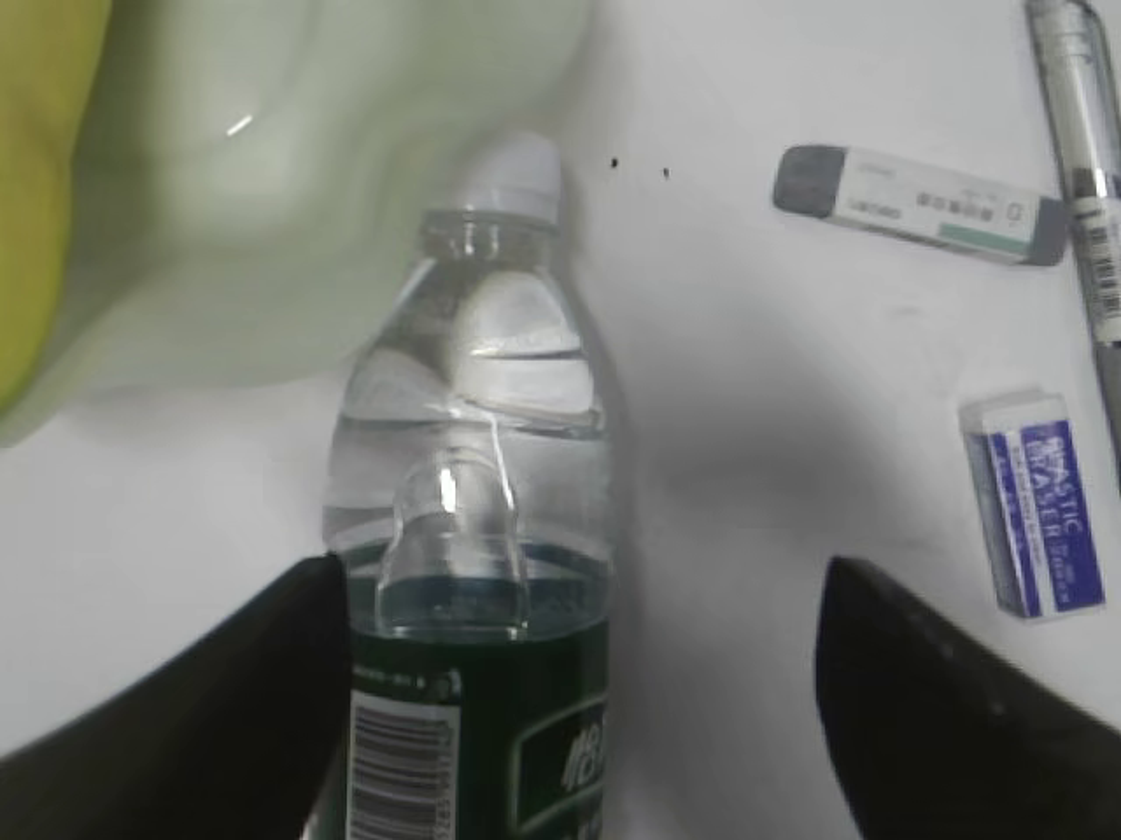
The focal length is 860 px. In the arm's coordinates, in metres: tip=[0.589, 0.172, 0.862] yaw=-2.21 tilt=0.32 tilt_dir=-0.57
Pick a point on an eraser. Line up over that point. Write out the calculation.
Eraser: at (1018, 433)
Spot straight below the gripper: (581, 567)
Offset right in the picture ≈ 0.099 m
Offset up in the picture ≈ 0.023 m
Picture right, in the arm's axes = (cos(yaw), sin(yaw)) = (cos(-2.21), sin(-2.21)) = (-0.597, -0.803)
Picture up, in the arm's axes = (-sin(yaw), cos(yaw)) = (0.803, -0.597)
Move = offset right × picture right + offset up × picture up = 0.099 × (-0.597, -0.803) + 0.023 × (0.803, -0.597) = (-0.041, -0.093) m
New position = tip + move = (0.589, 0.172) + (-0.041, -0.093) = (0.548, 0.079) m
Distance to move = √((-0.041)² + (-0.093)²) = 0.102 m
Lined up before moving (within 0.02 m)? 0.102 ≥ 0.02, so no
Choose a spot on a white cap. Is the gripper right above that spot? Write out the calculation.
White cap: at (512, 179)
Spot straight below the gripper: (581, 567)
Offset right in the picture ≈ -0.014 m
Offset up in the picture ≈ 0.073 m
Picture right, in the arm's axes = (cos(yaw), sin(yaw)) = (cos(-2.21), sin(-2.21)) = (-0.597, -0.803)
Picture up, in the arm's axes = (-sin(yaw), cos(yaw)) = (0.803, -0.597)
Move = offset right × picture right + offset up × picture up = -0.014 × (-0.597, -0.803) + 0.073 × (0.803, -0.597) = (0.067, -0.032) m
New position = tip + move = (0.589, 0.172) + (0.067, -0.032) = (0.656, 0.140) m
Distance to move = √(0.067² + (-0.032)²) = 0.074 m
Lined up (within 0.02 m)? 0.074 ≥ 0.02, so no
